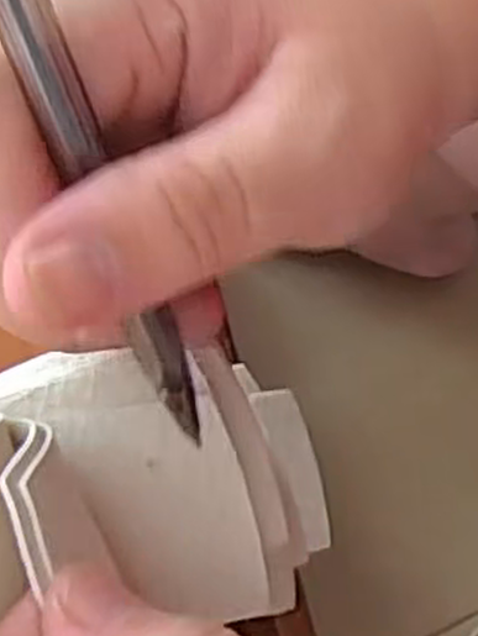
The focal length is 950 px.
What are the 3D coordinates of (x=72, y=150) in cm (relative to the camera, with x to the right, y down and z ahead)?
(-2.5, -2.5, 14.3)

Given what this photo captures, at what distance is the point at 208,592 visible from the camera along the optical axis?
0.201 meters

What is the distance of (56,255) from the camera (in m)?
0.137

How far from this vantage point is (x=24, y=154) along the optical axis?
0.143 metres

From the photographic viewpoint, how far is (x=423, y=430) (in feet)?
2.316

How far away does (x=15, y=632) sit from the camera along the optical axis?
16.5 centimetres

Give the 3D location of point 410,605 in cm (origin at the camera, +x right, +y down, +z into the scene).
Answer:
(11.8, 19.0, 68.4)

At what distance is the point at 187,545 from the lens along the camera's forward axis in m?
0.202

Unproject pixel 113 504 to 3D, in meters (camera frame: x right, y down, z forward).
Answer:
(-0.024, 0.036, 0.202)

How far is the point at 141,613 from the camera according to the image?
6.55 inches

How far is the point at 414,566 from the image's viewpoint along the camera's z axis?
68.6 centimetres

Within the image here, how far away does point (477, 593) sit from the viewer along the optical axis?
683 mm
